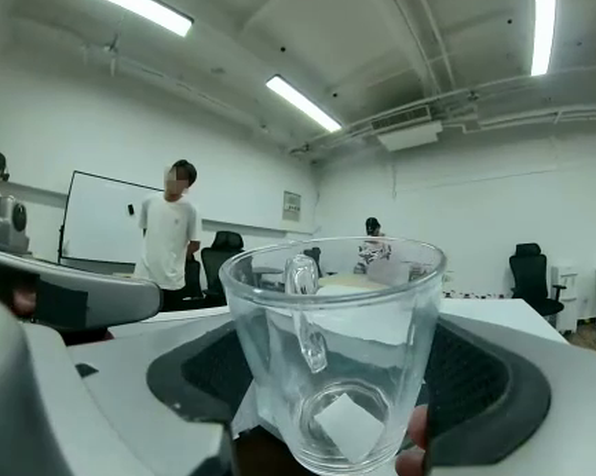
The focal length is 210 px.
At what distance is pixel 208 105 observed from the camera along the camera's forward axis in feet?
9.168

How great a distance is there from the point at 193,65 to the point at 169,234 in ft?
7.700

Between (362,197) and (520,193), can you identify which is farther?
(362,197)

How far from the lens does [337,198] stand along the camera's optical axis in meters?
4.182

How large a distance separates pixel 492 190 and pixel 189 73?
458.3 centimetres

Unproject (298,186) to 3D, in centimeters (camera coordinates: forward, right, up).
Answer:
(426.9, -1.7, 106.8)

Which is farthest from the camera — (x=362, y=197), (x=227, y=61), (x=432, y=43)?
(x=362, y=197)

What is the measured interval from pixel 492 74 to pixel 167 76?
4504 mm

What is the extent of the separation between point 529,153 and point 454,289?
2334 mm

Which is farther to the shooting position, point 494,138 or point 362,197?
point 362,197

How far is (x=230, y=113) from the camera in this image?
3.006 m

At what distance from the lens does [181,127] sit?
8.793ft

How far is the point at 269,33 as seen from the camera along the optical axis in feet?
5.945

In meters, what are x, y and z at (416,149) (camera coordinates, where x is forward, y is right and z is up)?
(2.994, 2.006, 1.528)

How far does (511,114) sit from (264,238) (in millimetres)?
4258

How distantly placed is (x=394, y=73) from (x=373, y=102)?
2.235 ft

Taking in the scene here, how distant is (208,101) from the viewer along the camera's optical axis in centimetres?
269.2

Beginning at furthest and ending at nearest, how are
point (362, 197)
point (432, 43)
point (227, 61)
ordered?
point (362, 197) > point (227, 61) > point (432, 43)

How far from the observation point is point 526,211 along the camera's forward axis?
175.5 cm

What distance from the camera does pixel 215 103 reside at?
2.762 meters

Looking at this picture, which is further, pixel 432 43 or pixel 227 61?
pixel 227 61

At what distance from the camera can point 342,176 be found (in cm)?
413.1

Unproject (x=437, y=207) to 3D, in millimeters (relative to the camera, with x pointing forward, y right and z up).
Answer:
(2733, 2135, 451)
